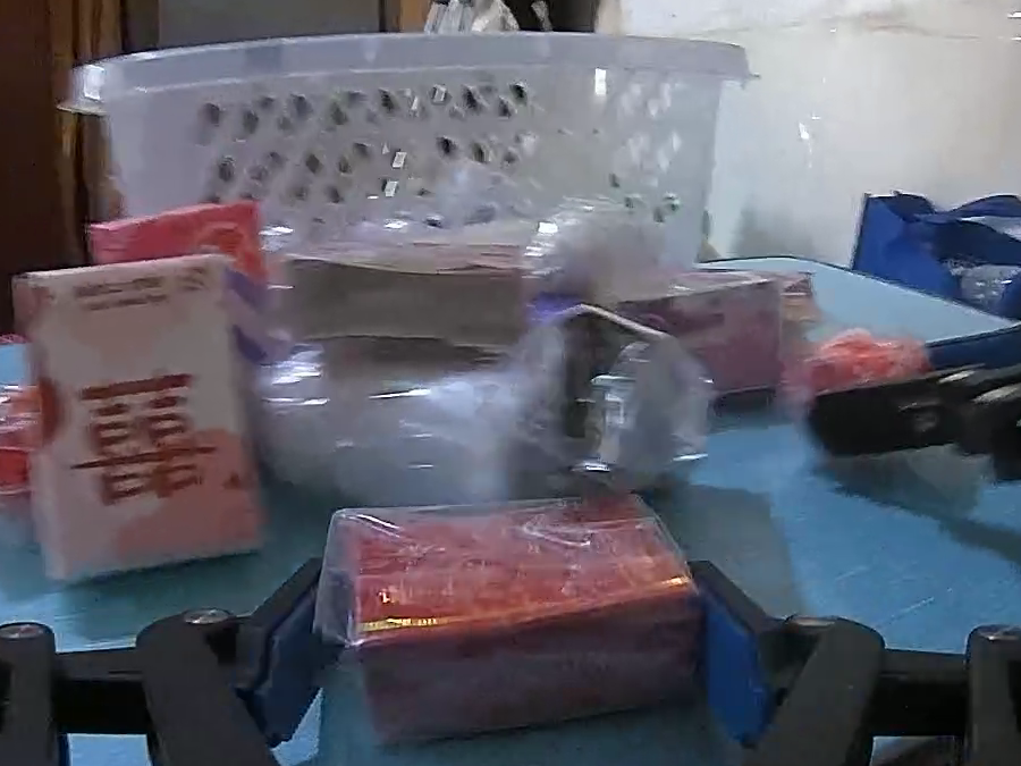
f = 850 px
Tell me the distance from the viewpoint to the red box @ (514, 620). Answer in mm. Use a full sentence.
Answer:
The red box @ (514, 620) sits 121mm from the camera.
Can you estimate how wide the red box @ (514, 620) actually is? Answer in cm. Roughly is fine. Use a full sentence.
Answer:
The real width of the red box @ (514, 620) is roughly 4cm.
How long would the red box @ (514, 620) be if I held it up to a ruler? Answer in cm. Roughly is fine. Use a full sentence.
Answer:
The span of the red box @ (514, 620) along its longest direction is 6cm.
